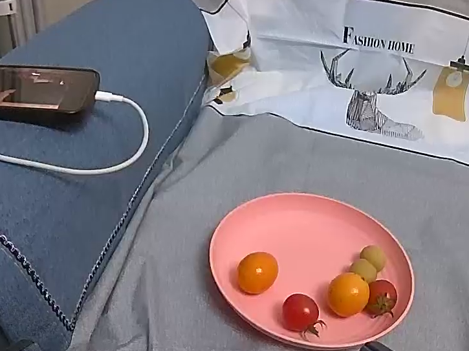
**A tally swapped the sizes of the two items. Which item, the fruit at <256, 271> or the pink plate at <314, 236>, did it record as the large one?
A) the pink plate
B) the fruit**
B

**Suppose a fan blew on the pink plate at <314, 236> from the side that faces the centre of the picture. Which way would it get pushed, left or right?
A) left
B) right**
B

